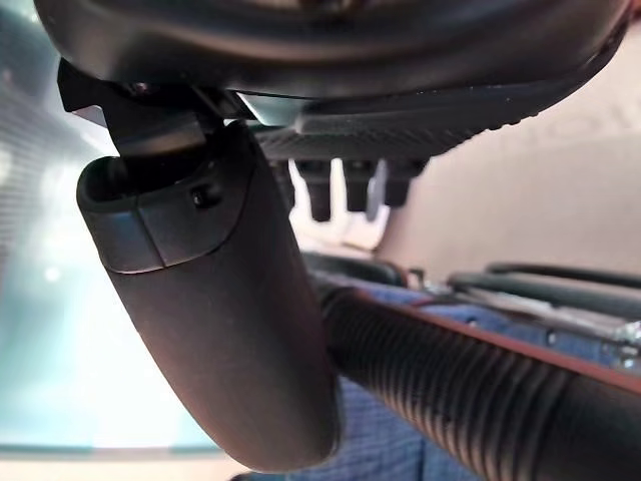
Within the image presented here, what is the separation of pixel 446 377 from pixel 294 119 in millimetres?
61

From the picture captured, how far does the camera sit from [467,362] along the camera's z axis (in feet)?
0.198

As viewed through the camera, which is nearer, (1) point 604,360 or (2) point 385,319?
(2) point 385,319

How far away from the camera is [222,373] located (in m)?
0.069

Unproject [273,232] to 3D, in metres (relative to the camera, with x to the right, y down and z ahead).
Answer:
(-0.010, -0.004, 0.066)

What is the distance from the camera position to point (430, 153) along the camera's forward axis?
84 millimetres

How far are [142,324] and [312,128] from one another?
0.183ft

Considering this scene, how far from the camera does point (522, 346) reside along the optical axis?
61mm

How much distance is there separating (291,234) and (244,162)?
0.066 feet

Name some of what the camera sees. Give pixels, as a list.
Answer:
- ribbed grip (451, 392)

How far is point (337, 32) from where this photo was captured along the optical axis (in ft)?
0.155

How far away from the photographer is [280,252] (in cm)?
6.8

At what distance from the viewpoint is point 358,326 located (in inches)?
3.00

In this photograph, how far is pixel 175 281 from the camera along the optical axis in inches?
2.40

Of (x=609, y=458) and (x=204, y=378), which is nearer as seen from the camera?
(x=609, y=458)

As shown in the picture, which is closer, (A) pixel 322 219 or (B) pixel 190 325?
(B) pixel 190 325

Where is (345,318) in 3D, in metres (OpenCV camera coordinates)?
(0.007, 0.018, 0.079)

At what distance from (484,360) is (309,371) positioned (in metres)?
0.039
